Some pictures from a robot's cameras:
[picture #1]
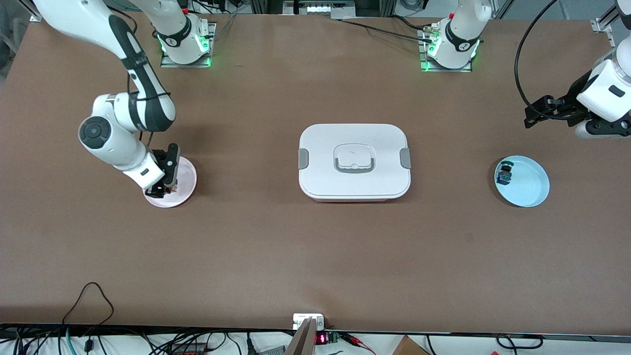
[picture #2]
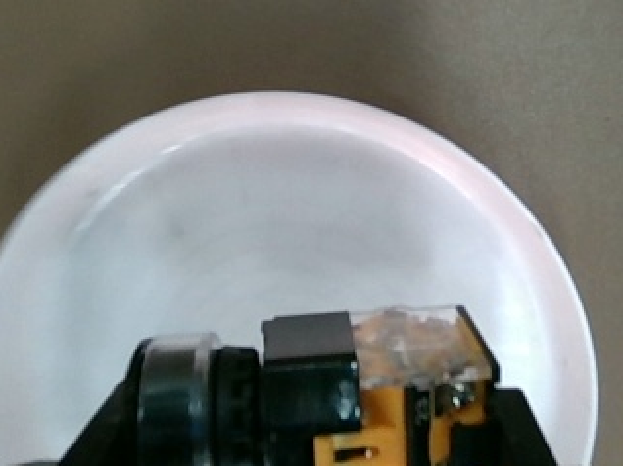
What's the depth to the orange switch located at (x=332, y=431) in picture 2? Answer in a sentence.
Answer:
The camera is 5.6 inches from the orange switch located at (x=332, y=431) in picture 2.
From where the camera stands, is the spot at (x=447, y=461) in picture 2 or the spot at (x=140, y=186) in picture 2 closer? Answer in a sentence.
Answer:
The spot at (x=447, y=461) in picture 2 is closer to the camera.
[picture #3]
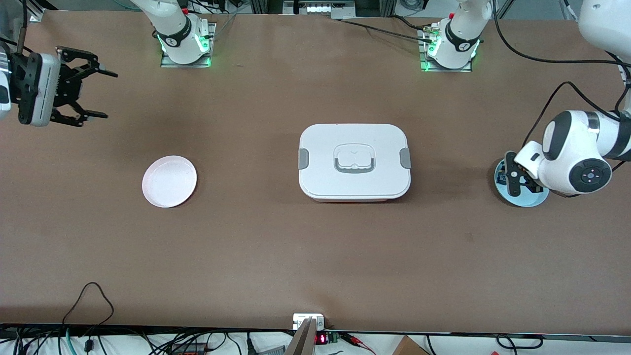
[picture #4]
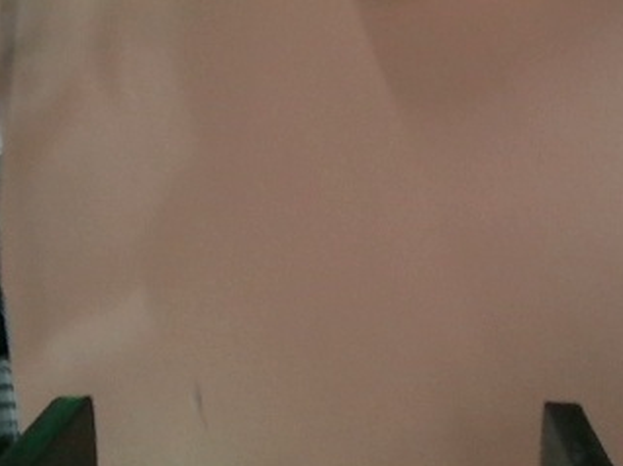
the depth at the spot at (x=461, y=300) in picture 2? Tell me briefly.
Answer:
It's 9.0 inches away.
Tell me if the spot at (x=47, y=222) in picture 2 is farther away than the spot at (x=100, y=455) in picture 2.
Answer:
yes
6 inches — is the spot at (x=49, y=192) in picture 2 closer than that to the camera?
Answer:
no
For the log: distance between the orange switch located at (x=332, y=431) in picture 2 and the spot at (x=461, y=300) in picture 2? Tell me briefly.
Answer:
~3.8 inches
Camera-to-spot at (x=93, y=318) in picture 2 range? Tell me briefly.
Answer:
Around 9.6 inches.
